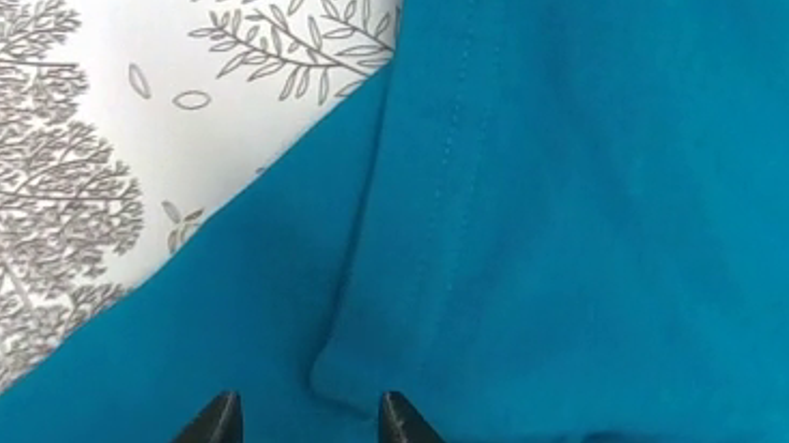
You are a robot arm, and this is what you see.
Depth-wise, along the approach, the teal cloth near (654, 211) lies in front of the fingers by 0.046 m.
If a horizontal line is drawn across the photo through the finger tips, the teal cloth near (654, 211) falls above it.
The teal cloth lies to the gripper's right.
